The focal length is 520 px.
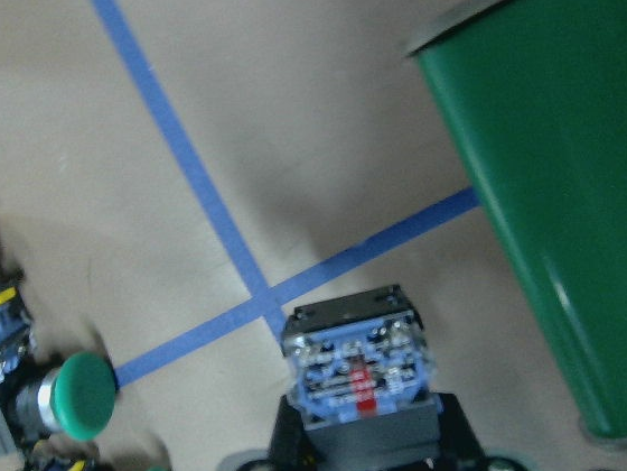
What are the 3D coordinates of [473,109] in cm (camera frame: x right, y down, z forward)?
(4.9, -3.9, 15.8)

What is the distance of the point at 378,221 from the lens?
237 millimetres

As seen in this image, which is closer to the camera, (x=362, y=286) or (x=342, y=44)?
(x=342, y=44)

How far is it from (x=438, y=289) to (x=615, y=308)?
0.085 m

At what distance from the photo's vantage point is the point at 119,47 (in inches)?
9.13

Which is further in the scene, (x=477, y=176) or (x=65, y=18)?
(x=65, y=18)

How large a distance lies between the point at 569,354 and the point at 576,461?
116 mm

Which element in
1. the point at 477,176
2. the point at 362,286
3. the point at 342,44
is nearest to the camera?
the point at 477,176

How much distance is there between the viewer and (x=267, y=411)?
0.849ft

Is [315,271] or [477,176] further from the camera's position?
[315,271]

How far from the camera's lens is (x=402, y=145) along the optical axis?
23.0 cm

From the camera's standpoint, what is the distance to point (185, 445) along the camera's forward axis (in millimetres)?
266

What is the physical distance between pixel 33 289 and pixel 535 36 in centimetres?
24.4

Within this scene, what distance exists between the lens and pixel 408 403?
0.443 ft

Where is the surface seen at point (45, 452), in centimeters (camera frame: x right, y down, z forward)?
(-13.9, 11.2, 27.4)

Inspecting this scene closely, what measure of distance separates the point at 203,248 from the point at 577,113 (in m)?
0.167

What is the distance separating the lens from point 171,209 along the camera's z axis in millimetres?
244

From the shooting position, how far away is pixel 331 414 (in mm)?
138

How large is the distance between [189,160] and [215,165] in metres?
0.012

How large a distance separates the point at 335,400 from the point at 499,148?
9.1 cm

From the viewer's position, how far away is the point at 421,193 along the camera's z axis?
0.233 meters

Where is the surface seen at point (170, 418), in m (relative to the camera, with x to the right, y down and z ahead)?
(-0.072, 0.092, 0.264)

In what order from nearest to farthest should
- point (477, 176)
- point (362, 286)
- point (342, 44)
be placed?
point (477, 176), point (342, 44), point (362, 286)
